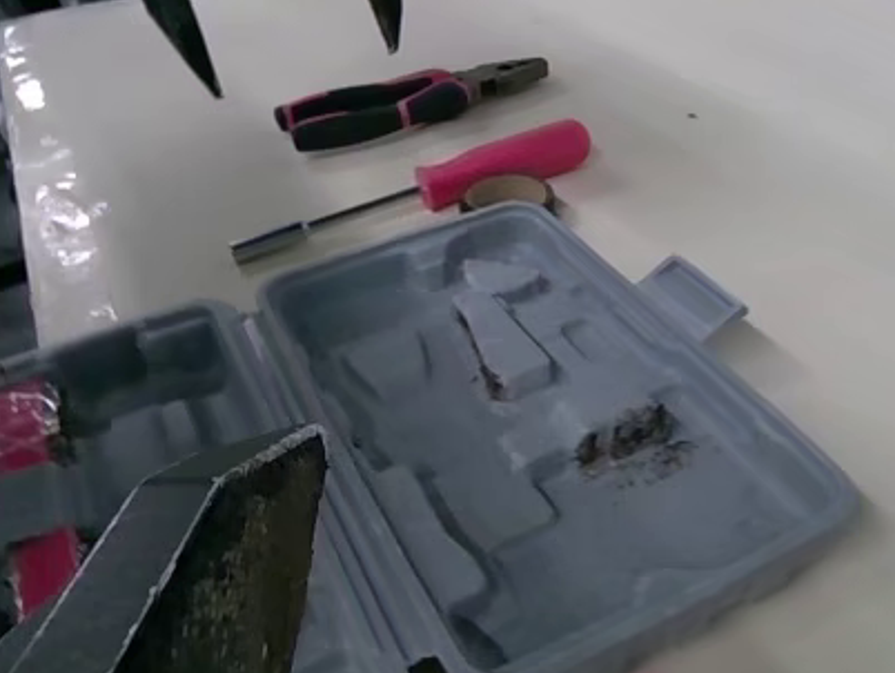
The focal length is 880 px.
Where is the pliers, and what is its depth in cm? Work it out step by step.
Location: (352, 114)
Endpoints: (284, 130), (545, 72)
Apparent size = √((545 - 284)² + (130 - 72)²) = 267 px
Physical size ≈ 14.7 cm
Distance = focal length · physical size / apparent size = 880 · 14.7 / 267 = 48.4 cm
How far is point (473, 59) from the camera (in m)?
0.528
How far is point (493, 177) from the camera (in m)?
0.397
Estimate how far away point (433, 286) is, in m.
0.339
